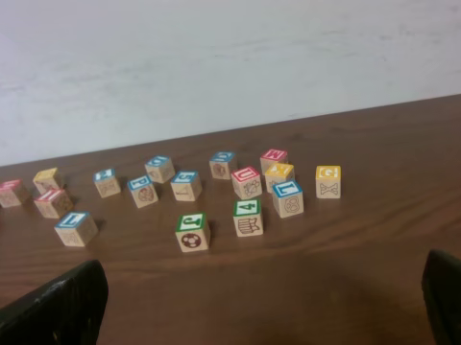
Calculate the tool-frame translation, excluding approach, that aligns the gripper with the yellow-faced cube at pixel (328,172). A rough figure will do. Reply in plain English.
Shift 9 cm to the right and 9 cm down.
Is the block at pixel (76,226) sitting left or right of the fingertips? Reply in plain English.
Left!
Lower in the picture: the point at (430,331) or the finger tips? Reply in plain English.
In the picture, the point at (430,331) appears lower than the finger tips.
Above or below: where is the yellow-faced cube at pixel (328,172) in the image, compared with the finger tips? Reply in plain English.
In the image, the yellow-faced cube at pixel (328,172) is above the finger tips.
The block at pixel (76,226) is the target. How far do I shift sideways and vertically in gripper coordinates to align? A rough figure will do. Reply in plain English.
The in-plane displacement from the gripper axis to the block at pixel (76,226) amounts to 21 cm to the left and 14 cm down.
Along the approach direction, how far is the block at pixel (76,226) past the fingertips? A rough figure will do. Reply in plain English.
Approx. 23 cm.
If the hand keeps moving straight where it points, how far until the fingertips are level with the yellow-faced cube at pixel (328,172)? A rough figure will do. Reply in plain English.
About 28 cm along the axis.
